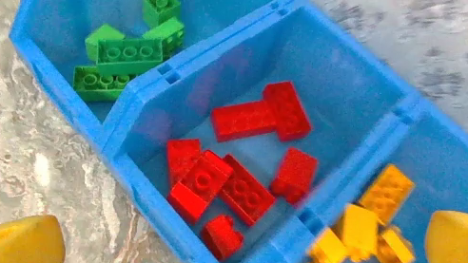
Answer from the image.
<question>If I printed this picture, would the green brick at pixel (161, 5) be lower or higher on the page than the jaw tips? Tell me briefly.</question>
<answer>The green brick at pixel (161, 5) is higher in the picture.</answer>
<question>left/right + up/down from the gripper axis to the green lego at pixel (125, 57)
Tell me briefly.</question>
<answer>The gripper should go 118 millimetres left and 57 millimetres down.</answer>
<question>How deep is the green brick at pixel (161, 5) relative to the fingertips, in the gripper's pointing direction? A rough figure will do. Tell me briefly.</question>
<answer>Approximately 367 millimetres.</answer>
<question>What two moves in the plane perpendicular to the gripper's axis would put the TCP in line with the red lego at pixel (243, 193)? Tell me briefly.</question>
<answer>Move the gripper 2 millimetres right and 161 millimetres down.</answer>
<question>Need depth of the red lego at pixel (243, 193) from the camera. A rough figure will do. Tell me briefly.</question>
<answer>Estimated at 345 millimetres.</answer>
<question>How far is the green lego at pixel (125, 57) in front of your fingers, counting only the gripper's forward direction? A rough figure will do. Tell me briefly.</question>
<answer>It's 285 millimetres.</answer>
